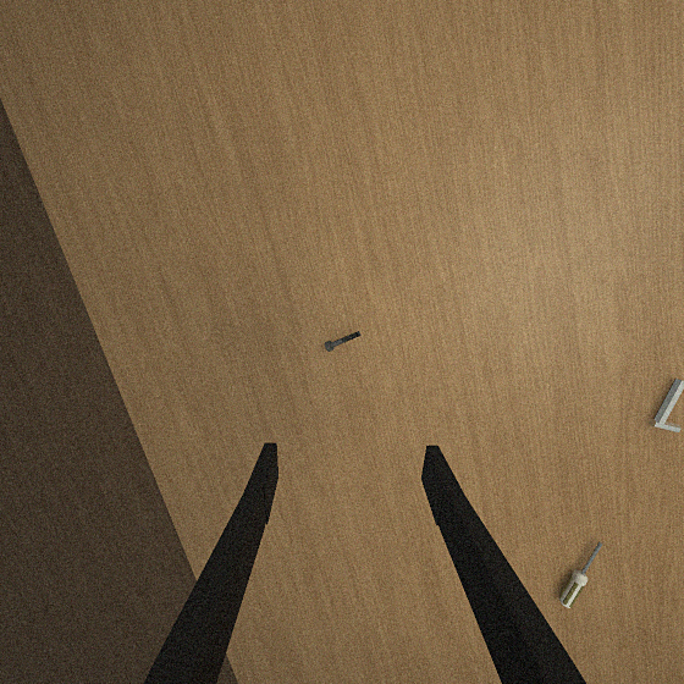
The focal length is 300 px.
> Find the depth of the bolt at (341, 341).
Approximately 324 mm.
> Range to the screwdriver at (577, 582)?
Approximately 325 mm.
> Can you tell how far pixel (431, 407) is from the camera?
Approximately 328 mm.
> What's the z-distance of the hex key at (667, 408) from the camera?
Approximately 270 mm.
> Compute the depth of pixel (301, 354) in camera coordinates.
Approximately 349 mm.
> For pixel (92, 463) and pixel (43, 22), how much farther from the camera is the first?
Approximately 1192 mm.
